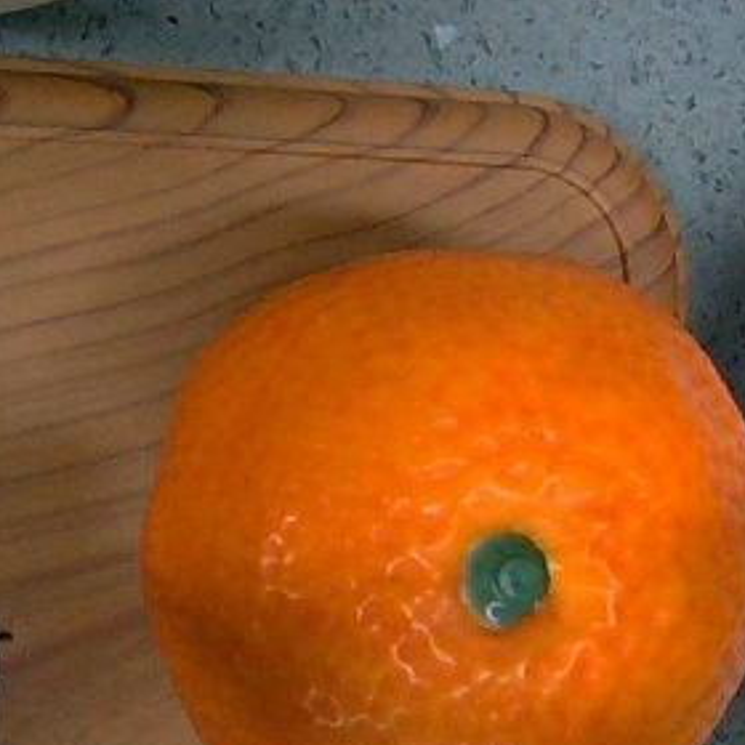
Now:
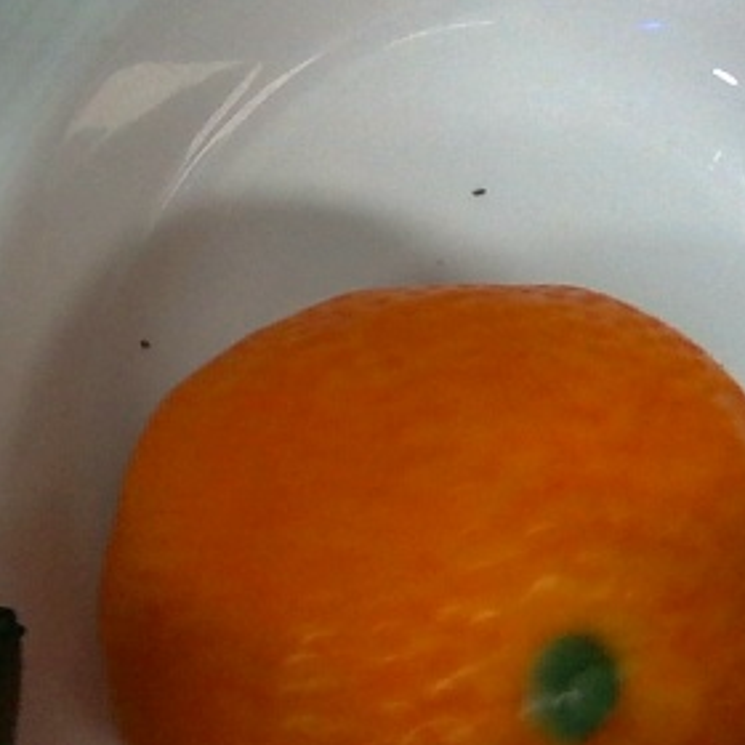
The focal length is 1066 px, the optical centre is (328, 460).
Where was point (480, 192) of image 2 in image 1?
out of view
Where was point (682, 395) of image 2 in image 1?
moved
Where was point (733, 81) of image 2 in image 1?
out of view
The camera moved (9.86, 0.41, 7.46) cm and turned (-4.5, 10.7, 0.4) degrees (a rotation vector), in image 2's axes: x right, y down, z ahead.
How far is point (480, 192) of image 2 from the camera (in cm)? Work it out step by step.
Match in image 1: out of view, so can't triangulate
Estimated depth: about 14.1 cm
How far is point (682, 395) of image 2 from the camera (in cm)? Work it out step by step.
Match in image 1: it moved, so can't triangulate
Estimated depth: about 9.1 cm
